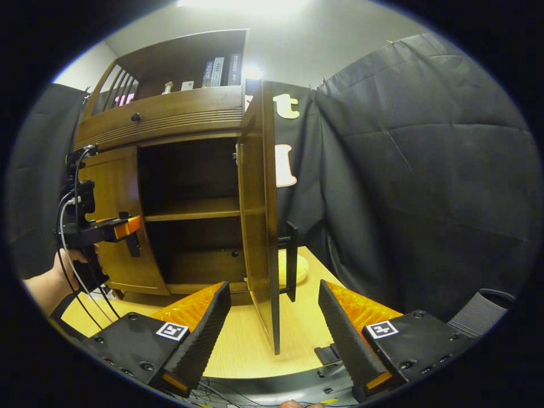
The distance between the lens and the spot at pixel (x=227, y=98) is 38.4 cm.
From where the picture was taken, the spot at pixel (x=321, y=77) is about 119.3 cm away.
From where the picture was taken, the spot at pixel (x=314, y=89) is about 122.0 cm away.
Of the two, the spot at pixel (x=238, y=236) and the spot at pixel (x=415, y=160), the one nearest the camera is the spot at pixel (x=415, y=160).
Between the spot at pixel (x=242, y=296) and the spot at pixel (x=165, y=319), the lens is nearest to the spot at pixel (x=165, y=319).
The spot at pixel (x=242, y=296) lies at a distance from the spot at pixel (x=314, y=89) of about 169.0 cm.
The spot at pixel (x=238, y=236) lies at a distance from the spot at pixel (x=415, y=160) of about 92.5 cm.
